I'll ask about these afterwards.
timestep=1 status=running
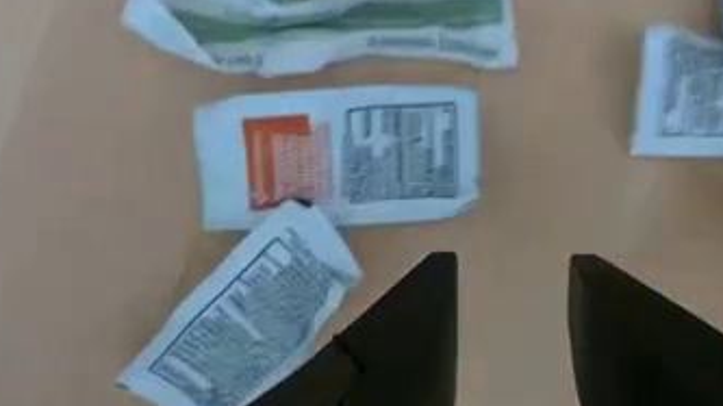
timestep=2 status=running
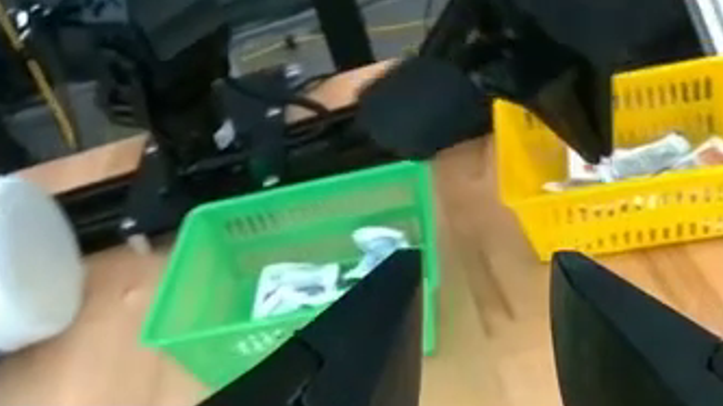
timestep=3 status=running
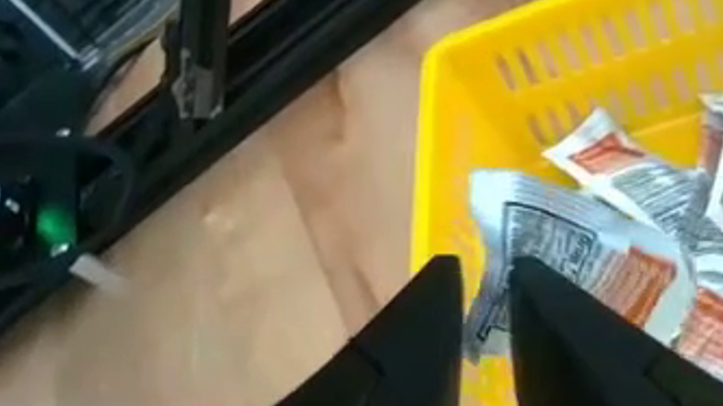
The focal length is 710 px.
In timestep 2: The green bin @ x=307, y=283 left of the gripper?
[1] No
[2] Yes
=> [2]
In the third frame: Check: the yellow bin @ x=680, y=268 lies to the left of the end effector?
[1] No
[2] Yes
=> [1]
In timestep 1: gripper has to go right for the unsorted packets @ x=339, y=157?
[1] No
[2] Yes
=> [1]
